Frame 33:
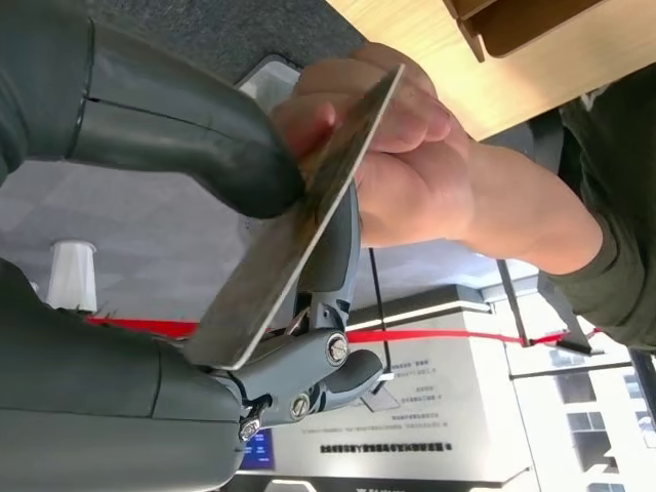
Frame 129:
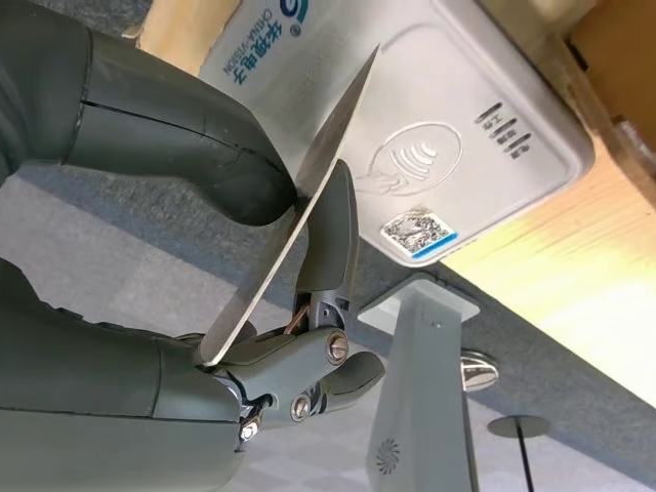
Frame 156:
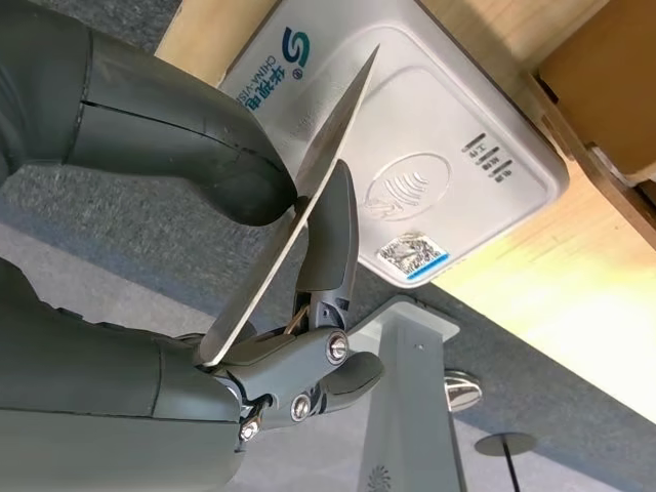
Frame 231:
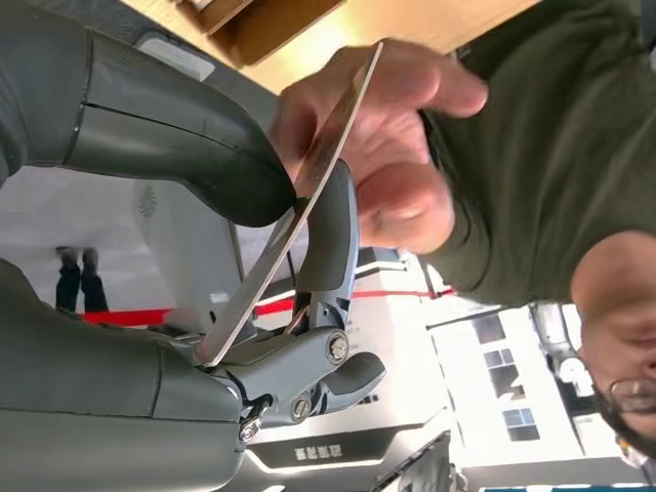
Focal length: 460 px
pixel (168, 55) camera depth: 1.60 metres
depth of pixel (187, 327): 1.39 metres
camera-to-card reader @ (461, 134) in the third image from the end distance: 0.16 metres
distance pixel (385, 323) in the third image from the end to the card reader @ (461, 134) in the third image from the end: 1.63 metres
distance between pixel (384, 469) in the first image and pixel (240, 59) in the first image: 6.38 metres
